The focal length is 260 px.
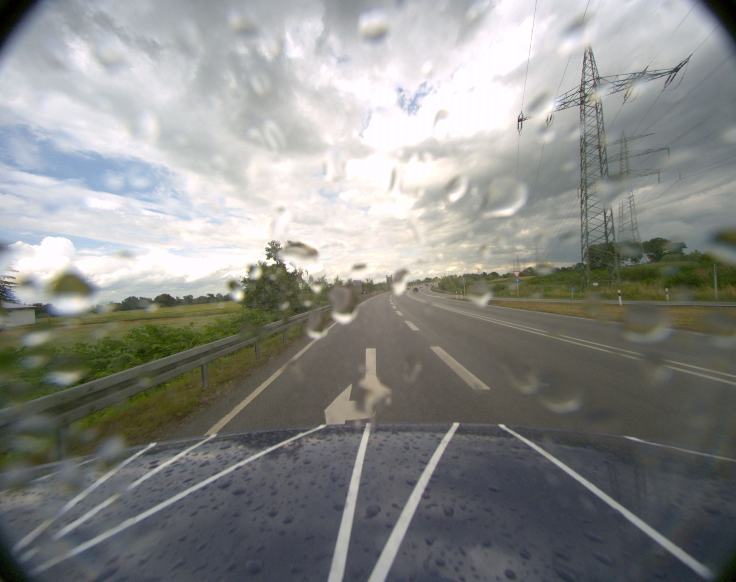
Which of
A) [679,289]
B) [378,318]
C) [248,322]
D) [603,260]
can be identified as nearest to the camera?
[248,322]

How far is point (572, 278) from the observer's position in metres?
57.3

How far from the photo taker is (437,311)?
18.4m

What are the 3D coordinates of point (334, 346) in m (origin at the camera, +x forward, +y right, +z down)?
(7.87, -1.06, 1.59)

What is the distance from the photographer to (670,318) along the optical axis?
12149mm

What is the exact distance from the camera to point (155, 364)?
7141mm

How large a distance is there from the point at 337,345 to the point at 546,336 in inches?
272

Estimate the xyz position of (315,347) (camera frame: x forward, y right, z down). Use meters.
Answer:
(7.75, -1.63, 1.62)

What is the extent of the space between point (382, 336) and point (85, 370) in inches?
330

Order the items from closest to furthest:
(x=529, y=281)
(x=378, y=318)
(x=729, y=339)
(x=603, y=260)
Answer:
1. (x=729, y=339)
2. (x=378, y=318)
3. (x=603, y=260)
4. (x=529, y=281)

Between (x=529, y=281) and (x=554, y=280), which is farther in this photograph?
(x=529, y=281)

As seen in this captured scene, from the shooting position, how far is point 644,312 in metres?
14.6

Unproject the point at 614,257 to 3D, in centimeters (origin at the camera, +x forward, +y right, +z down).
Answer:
(3122, 2963, -439)

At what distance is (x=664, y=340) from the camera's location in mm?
7568

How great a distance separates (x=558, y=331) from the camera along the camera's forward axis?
9430 mm

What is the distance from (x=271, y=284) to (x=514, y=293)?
119 ft

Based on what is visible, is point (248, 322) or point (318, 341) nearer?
point (318, 341)

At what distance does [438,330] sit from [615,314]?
37.0 feet

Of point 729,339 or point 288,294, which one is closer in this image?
point 729,339

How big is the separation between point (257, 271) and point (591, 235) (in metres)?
38.7

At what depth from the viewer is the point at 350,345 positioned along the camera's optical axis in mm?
7910

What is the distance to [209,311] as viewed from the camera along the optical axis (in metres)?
78.3

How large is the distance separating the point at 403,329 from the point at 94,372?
365 inches
